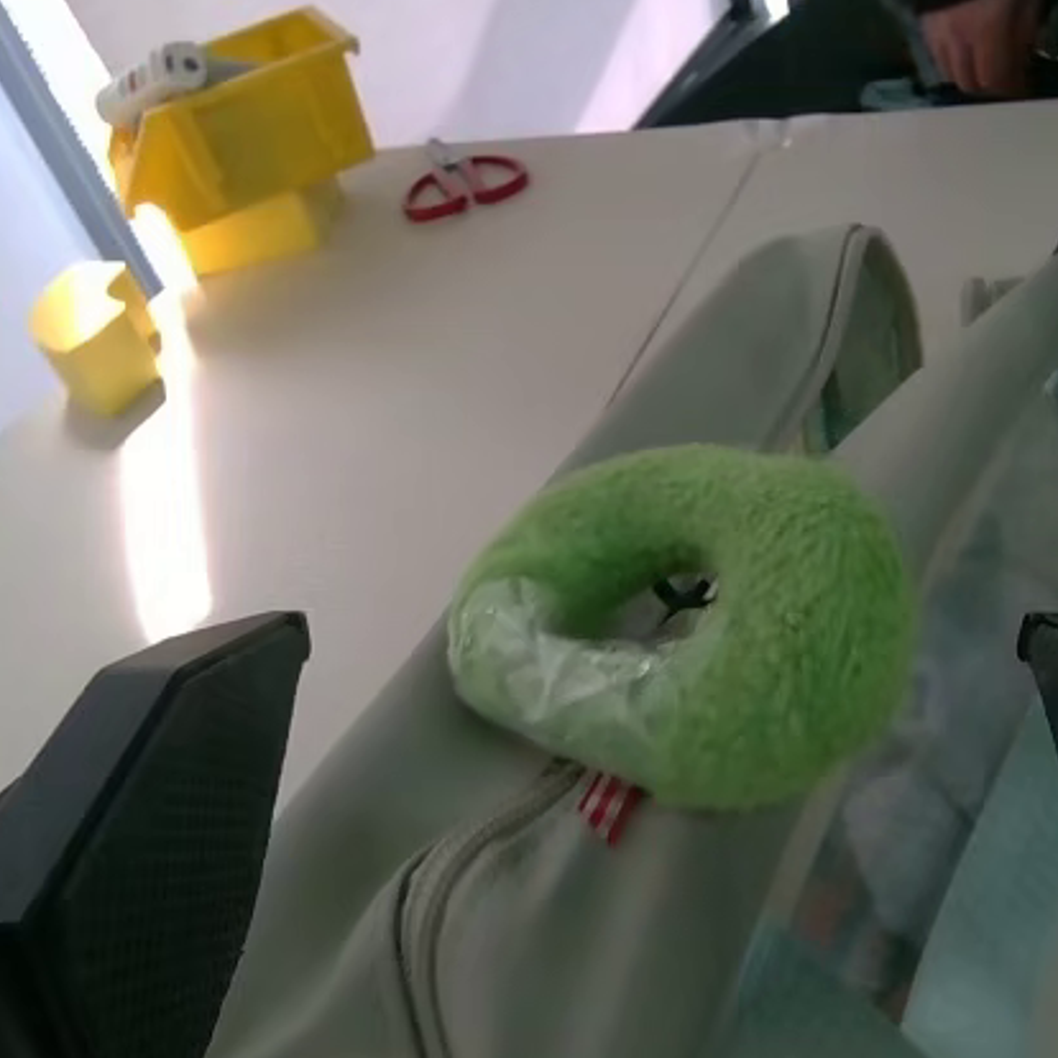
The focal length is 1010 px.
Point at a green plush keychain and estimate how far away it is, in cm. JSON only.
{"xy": [737, 714], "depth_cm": 11.2}
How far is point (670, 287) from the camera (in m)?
0.547
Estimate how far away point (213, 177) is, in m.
0.647
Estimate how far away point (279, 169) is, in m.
0.666
